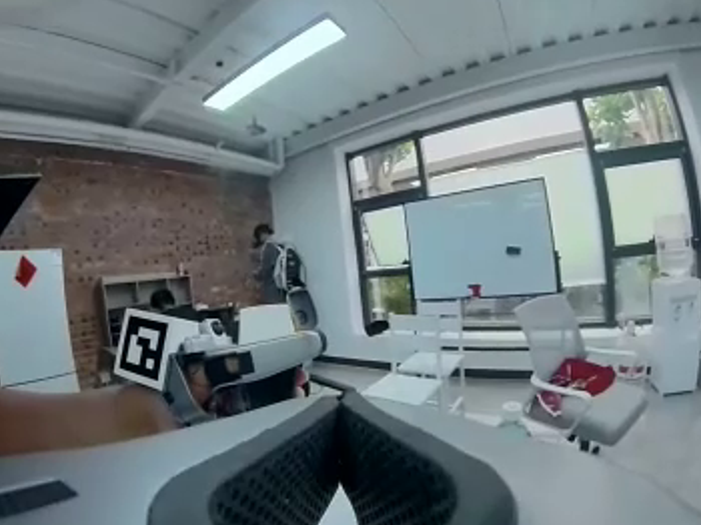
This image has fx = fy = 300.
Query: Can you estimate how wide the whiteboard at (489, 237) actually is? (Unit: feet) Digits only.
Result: 3.8
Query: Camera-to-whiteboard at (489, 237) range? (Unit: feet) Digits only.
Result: 7.4
